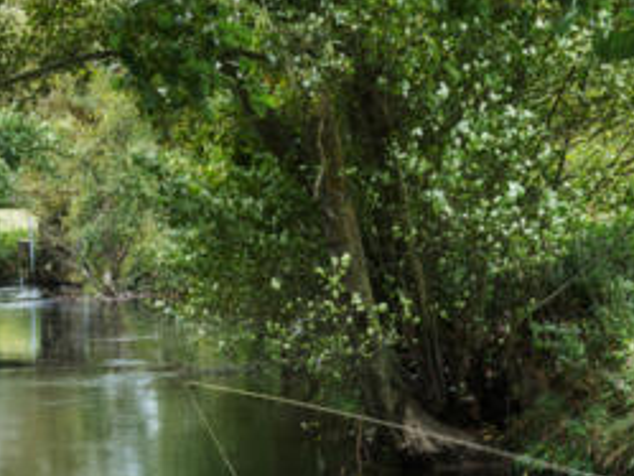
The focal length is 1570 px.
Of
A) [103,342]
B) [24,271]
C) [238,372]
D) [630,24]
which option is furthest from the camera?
[24,271]

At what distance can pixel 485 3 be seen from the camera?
9903 millimetres

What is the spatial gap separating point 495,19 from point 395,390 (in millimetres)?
4500

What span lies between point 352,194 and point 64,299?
39.9 meters

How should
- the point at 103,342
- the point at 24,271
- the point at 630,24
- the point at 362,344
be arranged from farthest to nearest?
the point at 24,271 → the point at 103,342 → the point at 362,344 → the point at 630,24

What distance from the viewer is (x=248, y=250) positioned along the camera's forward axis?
59.3ft

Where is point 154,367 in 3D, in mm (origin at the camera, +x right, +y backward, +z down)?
(-3194, -30988, 2554)

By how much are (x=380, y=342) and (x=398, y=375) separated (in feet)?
3.37

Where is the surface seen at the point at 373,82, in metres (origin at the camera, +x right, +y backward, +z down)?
(0.62, -17.32, -1.70)

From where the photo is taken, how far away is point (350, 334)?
57.9 ft

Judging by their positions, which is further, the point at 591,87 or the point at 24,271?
the point at 24,271

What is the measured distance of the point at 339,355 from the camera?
56.4 feet

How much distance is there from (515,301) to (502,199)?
8.56ft

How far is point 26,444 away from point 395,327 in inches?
228

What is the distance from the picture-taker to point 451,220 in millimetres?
16498

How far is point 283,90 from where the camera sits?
17.6 metres

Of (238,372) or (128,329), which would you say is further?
(128,329)

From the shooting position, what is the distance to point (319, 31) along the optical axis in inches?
595

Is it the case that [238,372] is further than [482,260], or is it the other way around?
[238,372]

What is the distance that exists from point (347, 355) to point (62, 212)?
137ft

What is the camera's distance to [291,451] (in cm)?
2032

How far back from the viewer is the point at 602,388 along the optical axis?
1709 centimetres

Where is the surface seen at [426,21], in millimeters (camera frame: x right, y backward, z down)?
(1106, -15878, -2179)
